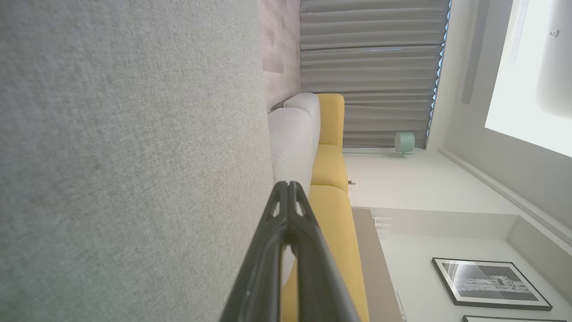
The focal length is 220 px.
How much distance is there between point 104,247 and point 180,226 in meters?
0.05

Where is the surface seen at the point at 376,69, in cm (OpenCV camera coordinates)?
(135.6, -151.4, 324.3)

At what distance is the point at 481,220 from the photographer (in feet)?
6.15

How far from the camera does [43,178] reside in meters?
0.08

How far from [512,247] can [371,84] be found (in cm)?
260.4

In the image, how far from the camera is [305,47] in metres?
3.29

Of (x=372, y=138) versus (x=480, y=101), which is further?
(x=372, y=138)

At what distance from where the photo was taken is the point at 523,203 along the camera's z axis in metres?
1.90

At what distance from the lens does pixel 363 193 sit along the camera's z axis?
2.27 m

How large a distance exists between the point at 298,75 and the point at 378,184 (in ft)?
6.26

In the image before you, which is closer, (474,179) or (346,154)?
(474,179)

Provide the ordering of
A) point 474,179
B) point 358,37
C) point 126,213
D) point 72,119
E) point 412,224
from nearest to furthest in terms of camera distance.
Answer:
point 72,119 < point 126,213 < point 412,224 < point 474,179 < point 358,37

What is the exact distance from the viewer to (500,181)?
2.30 meters

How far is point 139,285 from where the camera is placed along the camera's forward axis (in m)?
0.13

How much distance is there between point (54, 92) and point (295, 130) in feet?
3.20

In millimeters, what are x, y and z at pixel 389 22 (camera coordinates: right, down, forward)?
(1446, -2070, 2984)

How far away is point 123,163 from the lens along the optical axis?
4.59 inches

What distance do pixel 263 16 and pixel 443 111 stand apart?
3.07 metres

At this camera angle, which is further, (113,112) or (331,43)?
(331,43)

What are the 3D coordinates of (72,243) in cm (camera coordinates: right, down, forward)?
(-9.7, 3.3, 9.6)

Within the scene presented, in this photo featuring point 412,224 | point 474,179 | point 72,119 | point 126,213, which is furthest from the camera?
point 474,179

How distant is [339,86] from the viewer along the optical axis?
3.42 m

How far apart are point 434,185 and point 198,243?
2811 mm
